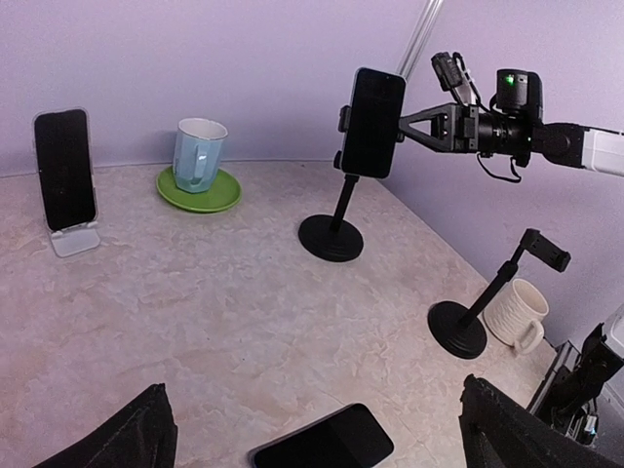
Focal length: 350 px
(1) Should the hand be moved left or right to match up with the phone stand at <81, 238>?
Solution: With respect to the fingers, the phone stand at <81, 238> is located on the left.
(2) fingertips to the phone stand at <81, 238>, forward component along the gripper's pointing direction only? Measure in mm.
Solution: To be level with the phone stand at <81, 238>, the gripper must still advance 289 millimeters.
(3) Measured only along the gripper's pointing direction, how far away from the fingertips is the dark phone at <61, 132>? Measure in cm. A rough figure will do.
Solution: Counting only the direction the gripper points, the dark phone at <61, 132> is ahead of the jaw tips by 28 centimeters.
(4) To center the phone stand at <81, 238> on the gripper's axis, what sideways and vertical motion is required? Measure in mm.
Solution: In the gripper's own frame, pointing the fingers straight at the phone stand at <81, 238> calls for a shift of 312 millimeters to the left and 90 millimeters down.
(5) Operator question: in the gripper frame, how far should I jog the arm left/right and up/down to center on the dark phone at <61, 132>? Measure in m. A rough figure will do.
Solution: To line the gripper up with the dark phone at <61, 132> in its own frame, it should move 0.30 meters to the left and 0.06 meters up.
